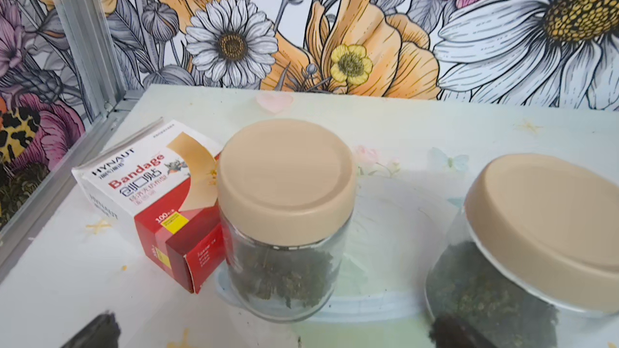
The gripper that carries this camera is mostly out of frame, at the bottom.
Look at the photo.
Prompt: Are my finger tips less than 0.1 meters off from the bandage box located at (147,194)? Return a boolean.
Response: False

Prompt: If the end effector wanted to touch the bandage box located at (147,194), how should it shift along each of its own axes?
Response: Left: 0.105 meters, down: 0.056 meters and forward: 0.150 meters

